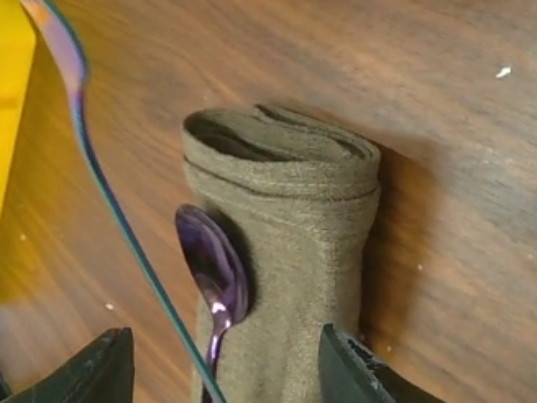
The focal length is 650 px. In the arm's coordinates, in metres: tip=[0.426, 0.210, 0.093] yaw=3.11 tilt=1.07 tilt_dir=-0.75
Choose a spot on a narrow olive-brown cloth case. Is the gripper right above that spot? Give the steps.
Narrow olive-brown cloth case: pixel (288, 180)
Spot straight below the gripper: (434, 284)
Error right in the picture ≈ -0.029 m
Error up in the picture ≈ 0.030 m
Picture right, in the arm's axes = (cos(yaw), sin(yaw)) = (cos(3.11), sin(3.11)) = (-1.000, 0.032)
Picture up, in the arm's axes = (-sin(yaw), cos(yaw)) = (-0.032, -1.000)
Move = error right × picture right + error up × picture up = -0.029 × (-1.000, 0.032) + 0.030 × (-0.032, -1.000) = (0.028, -0.031) m
Goal = tip + move = (0.426, 0.210) + (0.028, -0.031) = (0.454, 0.179) m
Distance to move = √(0.028² + (-0.031)²) = 0.042 m
Lined up (within 0.02 m)? 0.042 ≥ 0.02, so no
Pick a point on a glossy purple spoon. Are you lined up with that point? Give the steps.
Glossy purple spoon: pixel (211, 257)
Spot straight below the gripper: (434, 284)
Error right in the picture ≈ -0.075 m
Error up in the picture ≈ -0.003 m
Picture right, in the arm's axes = (cos(yaw), sin(yaw)) = (cos(3.11), sin(3.11)) = (-1.000, 0.032)
Picture up, in the arm's axes = (-sin(yaw), cos(yaw)) = (-0.032, -1.000)
Move = error right × picture right + error up × picture up = -0.075 × (-1.000, 0.032) + (-0.003) × (-0.032, -1.000) = (0.075, 0.001) m
Goal = tip + move = (0.426, 0.210) + (0.075, 0.001) = (0.501, 0.211) m
Distance to move = √(0.075² + 0.001²) = 0.075 m
Lined up (within 0.02 m)? 0.075 ≥ 0.02, so no
